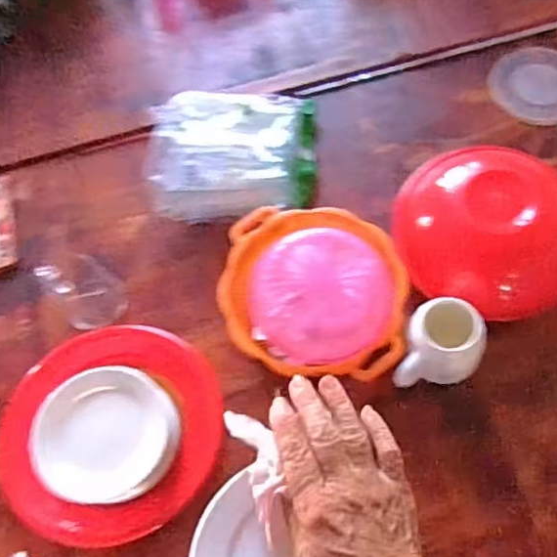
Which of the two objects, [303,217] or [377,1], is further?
[377,1]

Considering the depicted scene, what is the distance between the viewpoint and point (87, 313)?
87.3 cm

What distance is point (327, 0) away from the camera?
3.451ft

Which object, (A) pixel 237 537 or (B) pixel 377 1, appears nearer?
(A) pixel 237 537

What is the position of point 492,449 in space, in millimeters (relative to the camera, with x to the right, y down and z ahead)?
(256, 206, 701)

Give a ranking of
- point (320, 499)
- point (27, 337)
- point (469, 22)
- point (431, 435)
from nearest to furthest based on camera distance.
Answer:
point (320, 499) → point (431, 435) → point (27, 337) → point (469, 22)

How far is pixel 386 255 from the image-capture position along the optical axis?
742 millimetres

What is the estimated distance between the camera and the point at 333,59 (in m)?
0.985

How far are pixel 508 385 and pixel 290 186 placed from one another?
1.278ft

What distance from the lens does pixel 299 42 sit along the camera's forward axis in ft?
3.276

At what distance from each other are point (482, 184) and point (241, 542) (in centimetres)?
53.7

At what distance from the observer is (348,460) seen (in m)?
0.389

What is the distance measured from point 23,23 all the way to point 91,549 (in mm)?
857

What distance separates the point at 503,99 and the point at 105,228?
2.084ft

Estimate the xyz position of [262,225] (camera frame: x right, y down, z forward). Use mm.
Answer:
(-17, -65, 787)

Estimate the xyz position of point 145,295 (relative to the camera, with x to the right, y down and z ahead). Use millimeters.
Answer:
(-180, 26, 878)

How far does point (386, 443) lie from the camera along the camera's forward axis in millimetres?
402

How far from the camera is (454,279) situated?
78.0 cm

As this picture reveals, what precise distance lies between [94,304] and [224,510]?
0.525 metres

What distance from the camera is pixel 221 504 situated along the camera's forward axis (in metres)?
0.413

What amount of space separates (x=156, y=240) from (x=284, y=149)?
0.221 m

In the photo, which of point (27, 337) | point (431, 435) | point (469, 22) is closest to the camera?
point (431, 435)
